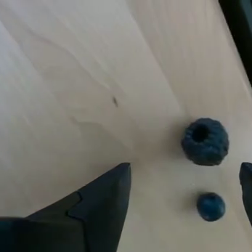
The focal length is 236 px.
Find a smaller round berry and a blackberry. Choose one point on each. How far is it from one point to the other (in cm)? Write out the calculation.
Smaller round berry: at (210, 207), depth ≈ 12.6 cm
Blackberry: at (205, 141), depth ≈ 11.1 cm
Offset in the image plane ≈ 3.6 cm
Depth offset = 12.6 − 11.1 = 1.5 cm
Total distance = √(offset in the image plane² + depth offset²) = √(3.6² + 1.5²) = 3.9 cm
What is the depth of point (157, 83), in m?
0.110
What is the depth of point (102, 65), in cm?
9.8
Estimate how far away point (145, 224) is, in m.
0.117
